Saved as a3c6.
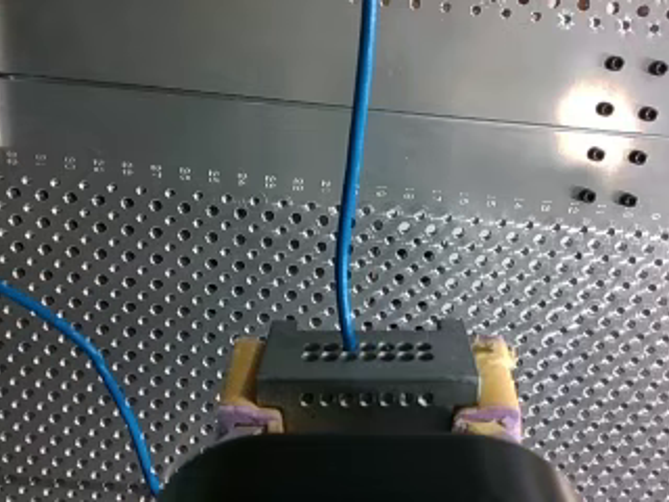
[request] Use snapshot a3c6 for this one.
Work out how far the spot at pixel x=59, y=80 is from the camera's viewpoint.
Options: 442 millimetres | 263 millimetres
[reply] 442 millimetres
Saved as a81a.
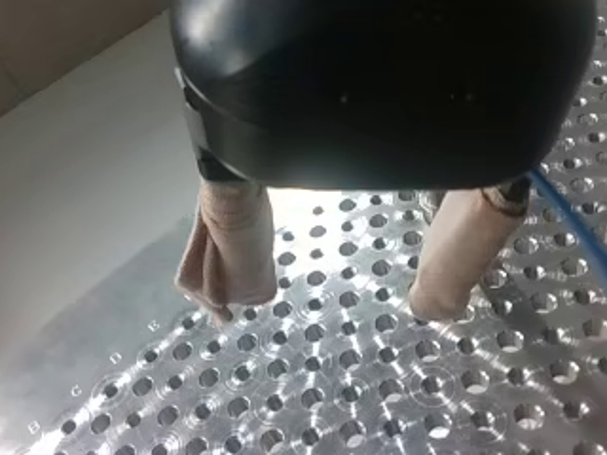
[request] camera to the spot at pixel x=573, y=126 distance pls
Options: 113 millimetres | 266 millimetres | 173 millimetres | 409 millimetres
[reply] 266 millimetres
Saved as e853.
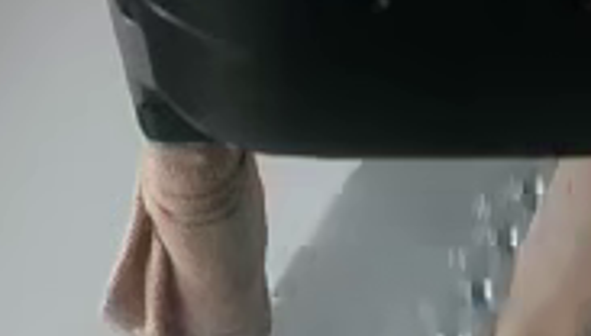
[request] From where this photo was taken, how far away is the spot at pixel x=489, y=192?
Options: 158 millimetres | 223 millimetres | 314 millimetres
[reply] 314 millimetres
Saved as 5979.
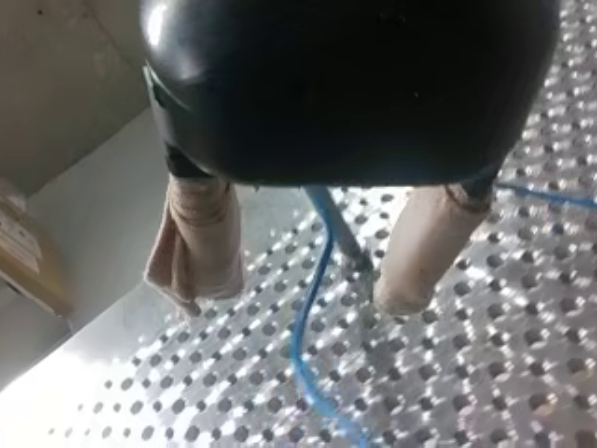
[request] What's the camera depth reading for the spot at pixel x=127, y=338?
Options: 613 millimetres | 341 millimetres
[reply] 341 millimetres
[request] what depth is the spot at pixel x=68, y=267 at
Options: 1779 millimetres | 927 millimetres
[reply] 1779 millimetres
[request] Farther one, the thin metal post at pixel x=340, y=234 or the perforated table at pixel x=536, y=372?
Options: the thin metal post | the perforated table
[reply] the thin metal post
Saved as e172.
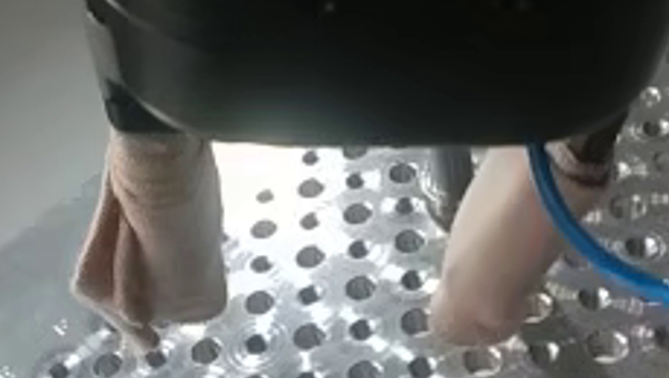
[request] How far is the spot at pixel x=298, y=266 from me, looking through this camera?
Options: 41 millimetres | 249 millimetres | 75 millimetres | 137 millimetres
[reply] 249 millimetres
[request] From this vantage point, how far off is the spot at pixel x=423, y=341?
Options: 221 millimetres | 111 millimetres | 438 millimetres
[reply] 221 millimetres
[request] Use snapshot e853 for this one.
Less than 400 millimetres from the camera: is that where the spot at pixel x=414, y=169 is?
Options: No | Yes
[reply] Yes
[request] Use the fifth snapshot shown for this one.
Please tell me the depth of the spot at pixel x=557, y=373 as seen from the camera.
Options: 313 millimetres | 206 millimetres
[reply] 206 millimetres
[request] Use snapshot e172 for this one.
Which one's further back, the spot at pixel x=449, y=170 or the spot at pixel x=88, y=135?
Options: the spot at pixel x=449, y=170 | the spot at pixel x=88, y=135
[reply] the spot at pixel x=88, y=135
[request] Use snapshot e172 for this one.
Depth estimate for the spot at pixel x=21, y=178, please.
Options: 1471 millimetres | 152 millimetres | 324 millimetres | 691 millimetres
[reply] 1471 millimetres
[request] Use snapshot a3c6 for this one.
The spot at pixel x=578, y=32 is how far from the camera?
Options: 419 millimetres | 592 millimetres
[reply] 419 millimetres
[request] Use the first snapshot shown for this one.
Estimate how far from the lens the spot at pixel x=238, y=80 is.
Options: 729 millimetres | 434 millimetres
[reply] 434 millimetres
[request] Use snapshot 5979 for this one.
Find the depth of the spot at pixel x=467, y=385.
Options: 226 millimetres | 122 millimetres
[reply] 226 millimetres
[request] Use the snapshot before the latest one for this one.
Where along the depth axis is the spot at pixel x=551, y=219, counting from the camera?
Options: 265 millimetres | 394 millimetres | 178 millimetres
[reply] 265 millimetres
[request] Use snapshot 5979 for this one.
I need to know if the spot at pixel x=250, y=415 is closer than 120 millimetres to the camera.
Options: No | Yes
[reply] No
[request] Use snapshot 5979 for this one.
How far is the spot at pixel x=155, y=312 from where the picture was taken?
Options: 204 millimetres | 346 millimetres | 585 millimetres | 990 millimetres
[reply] 346 millimetres
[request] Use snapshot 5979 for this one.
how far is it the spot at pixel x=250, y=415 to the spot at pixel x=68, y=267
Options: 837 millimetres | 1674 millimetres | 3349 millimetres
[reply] 1674 millimetres
